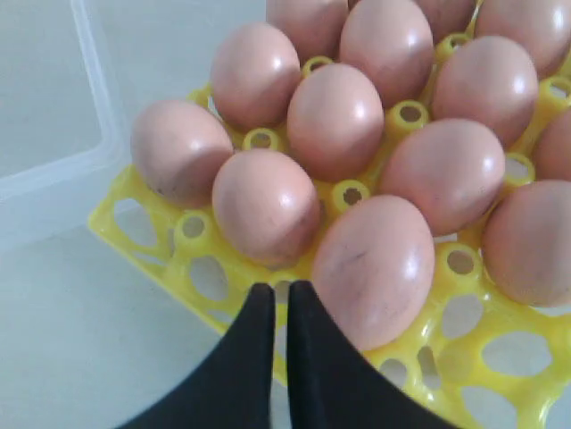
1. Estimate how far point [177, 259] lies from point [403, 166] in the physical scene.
0.102 metres
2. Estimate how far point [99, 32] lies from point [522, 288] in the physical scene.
0.286 metres
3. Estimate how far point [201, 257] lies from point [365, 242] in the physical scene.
0.093 metres
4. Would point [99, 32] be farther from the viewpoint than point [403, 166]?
yes
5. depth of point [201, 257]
0.209 metres
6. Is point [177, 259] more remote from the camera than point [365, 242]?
yes
